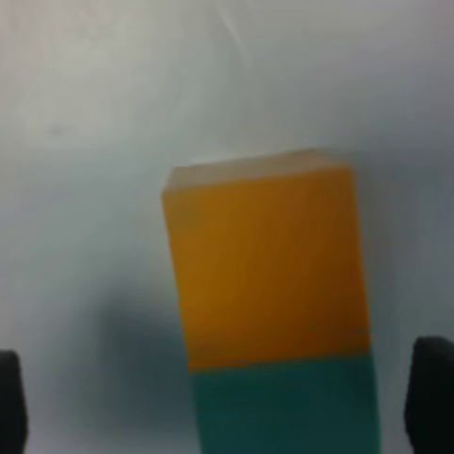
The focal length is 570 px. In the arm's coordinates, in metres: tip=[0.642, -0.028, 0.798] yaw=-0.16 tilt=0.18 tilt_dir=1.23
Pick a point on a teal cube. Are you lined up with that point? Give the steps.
Teal cube: pixel (288, 411)
Spot straight below the gripper: (208, 376)
Offset right in the image ~ 0.016 m
Offset up in the image ~ -0.005 m
Image right, in the arm's axes = (cos(yaw), sin(yaw)) = (cos(-0.16), sin(-0.16)) = (0.987, -0.159)
Image up, in the arm's axes = (-sin(yaw), cos(yaw)) = (0.159, 0.987)
Move = offset right * image right + offset up * image up = 0.016 * (0.987, -0.159) + (-0.005) * (0.159, 0.987) = (0.015, -0.007) m
Goal = tip + move = (0.642, -0.028) + (0.015, -0.007) = (0.657, -0.035) m
Length of the move = sqrt(0.015**2 + (-0.007)**2) = 0.017 m
Lined up (within 0.02 m)? 0.017 < 0.02, so yes
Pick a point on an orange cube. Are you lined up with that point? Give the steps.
Orange cube: pixel (269, 265)
Spot straight below the gripper: (208, 376)
Offset right in the image ~ 0.011 m
Offset up in the image ~ 0.025 m
Image right, in the arm's axes = (cos(yaw), sin(yaw)) = (cos(-0.16), sin(-0.16)) = (0.987, -0.159)
Image up, in the arm's axes = (-sin(yaw), cos(yaw)) = (0.159, 0.987)
Move = offset right * image right + offset up * image up = 0.011 * (0.987, -0.159) + 0.025 * (0.159, 0.987) = (0.015, 0.023) m
Goal = tip + move = (0.642, -0.028) + (0.015, 0.023) = (0.657, -0.005) m
Length of the move = sqrt(0.015**2 + 0.023**2) = 0.027 m
Lined up (within 0.02 m)? 0.027 >= 0.02, so no
